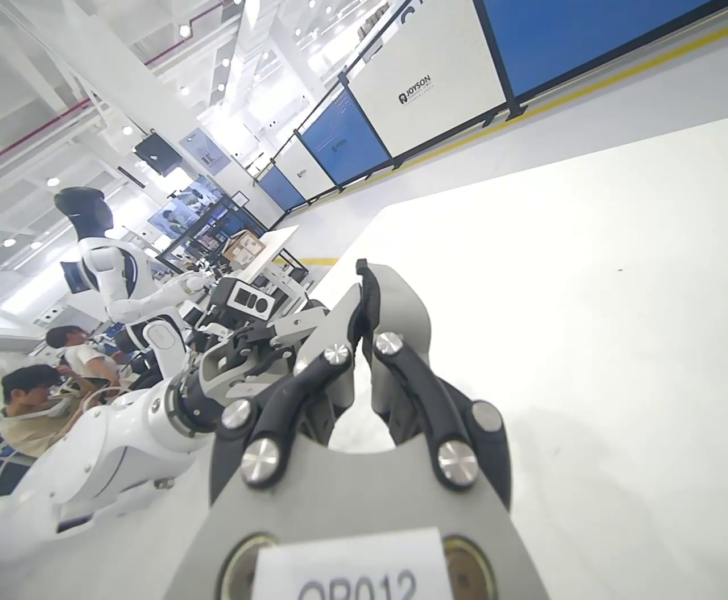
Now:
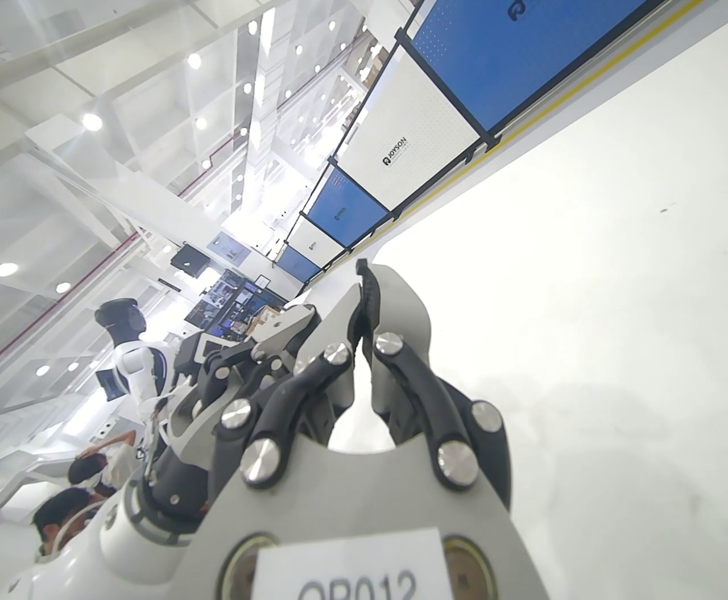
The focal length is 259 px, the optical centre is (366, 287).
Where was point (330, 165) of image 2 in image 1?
[339, 83]
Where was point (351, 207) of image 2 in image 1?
[352, 140]
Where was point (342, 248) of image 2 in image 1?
[333, 184]
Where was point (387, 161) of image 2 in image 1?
[403, 99]
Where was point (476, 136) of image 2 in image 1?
[503, 99]
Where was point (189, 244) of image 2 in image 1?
[158, 133]
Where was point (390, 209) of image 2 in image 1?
[393, 155]
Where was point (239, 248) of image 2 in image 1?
[218, 154]
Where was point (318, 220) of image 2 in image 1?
[313, 145]
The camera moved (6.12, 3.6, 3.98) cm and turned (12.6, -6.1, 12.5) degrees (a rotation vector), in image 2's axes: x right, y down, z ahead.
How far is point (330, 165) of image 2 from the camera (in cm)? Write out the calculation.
Same point in image 1: (339, 83)
Lens distortion: small
Without the rotation = (339, 83) rotated by (-12.6, 6.1, -12.5) degrees = (336, 170)
Disparity in x = 336 − 330 = 6 px, too small to triangulate
Depth by eye ≈ 306.9 cm
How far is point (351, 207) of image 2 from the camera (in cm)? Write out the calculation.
Same point in image 1: (352, 140)
Lens distortion: small
Without the rotation = (352, 140) rotated by (-12.6, 6.1, -12.5) degrees = (357, 211)
Disparity in x = 357 − 351 = 6 px, too small to triangulate
Depth by eye ≈ 348.8 cm
